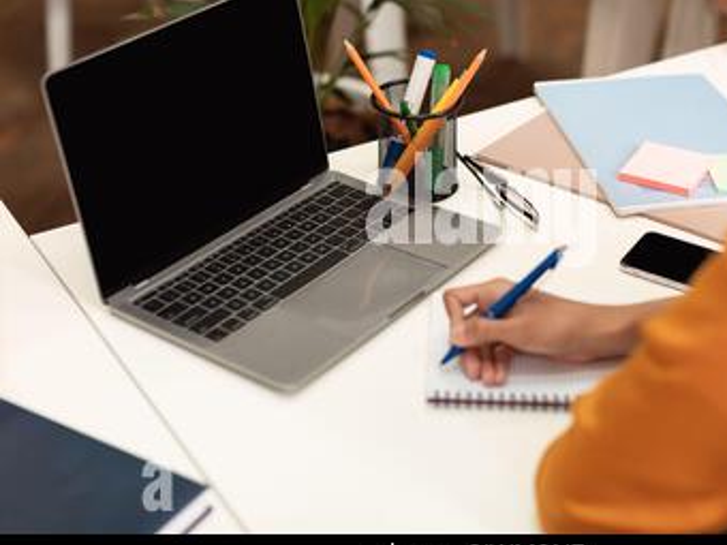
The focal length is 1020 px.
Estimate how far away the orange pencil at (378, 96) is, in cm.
114.6
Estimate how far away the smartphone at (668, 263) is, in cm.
106.9
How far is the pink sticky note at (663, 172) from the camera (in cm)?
120.7
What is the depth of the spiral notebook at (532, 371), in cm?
89.9
